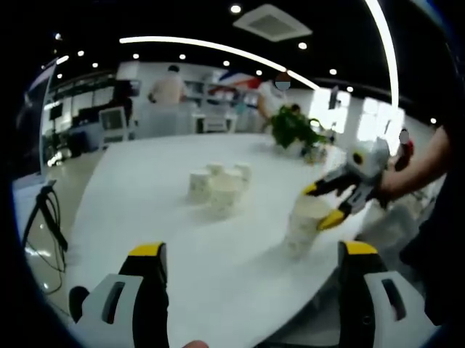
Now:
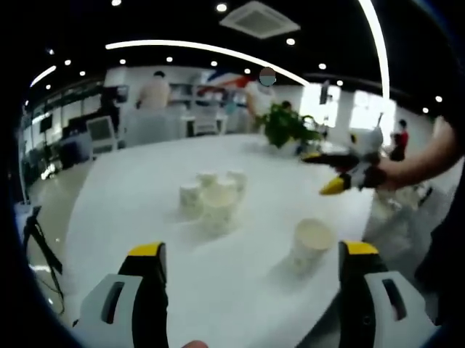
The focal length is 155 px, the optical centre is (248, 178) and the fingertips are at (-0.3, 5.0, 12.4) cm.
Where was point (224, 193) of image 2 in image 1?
[231, 181]
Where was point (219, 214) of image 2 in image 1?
[225, 199]
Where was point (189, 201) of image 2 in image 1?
[198, 186]
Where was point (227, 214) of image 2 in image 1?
[232, 200]
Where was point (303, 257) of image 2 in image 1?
[296, 241]
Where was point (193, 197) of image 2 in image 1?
[202, 182]
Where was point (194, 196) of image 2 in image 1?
[203, 182]
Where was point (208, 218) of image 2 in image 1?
[214, 203]
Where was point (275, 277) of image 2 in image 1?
[269, 260]
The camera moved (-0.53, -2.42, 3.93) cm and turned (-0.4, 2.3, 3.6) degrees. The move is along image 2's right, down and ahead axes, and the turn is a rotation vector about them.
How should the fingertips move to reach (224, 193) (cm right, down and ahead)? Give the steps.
Same point in image 1: (231, 181)
Lens distortion: small
With the camera's turn undone = (231, 181) rotated by (0.4, -2.3, -3.6) degrees = (225, 181)
Disparity in y = 181 − 193 = -12 px
Pixels from centre = 181 − 178 = 3 px
Depth = (focal length × move down − pixels from centre × move ahead) / disparity = (155 × (-2.42) − 3 × 3.93) / (-12) = (-375.1 − 11.79) / (-12) = -386.89 / (-12) = 32.2 cm
Right of the camera ≈ -5.0 cm
Down from the camera ≈ 3.3 cm
Offset = (right, down, depth) − fingertips = (-5.0, 3.3, 32.2) − (-0.3, 5.0, 12.4) = (-4.7, -1.7, 19.8) cm
Between the fingers? no
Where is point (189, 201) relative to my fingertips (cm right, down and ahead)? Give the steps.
Same point in image 1: (198, 186)
Lens distortion: small
With the camera's turn undone = (198, 186) rotated by (0.4, -2.3, -3.6) degrees = (192, 188)
Disparity in y = 188 − 201 = -13 px
Pixels from centre = 188 − 178 = 10 px
Depth = (focal length × move down − pixels from centre × move ahead) / disparity = (155 × (-2.42) − 10 × 3.93) / (-13) = (-375.1 − 39.3) / (-13) = -414.4 / (-13) = 31.9 cm
Right of the camera ≈ -12.9 cm
Down from the camera ≈ 5.2 cm
Offset = (right, down, depth) − fingertips = (-12.9, 5.2, 31.9) − (-0.3, 5.0, 12.4) = (-12.6, 0.2, 19.5) cm
Between the fingers? no
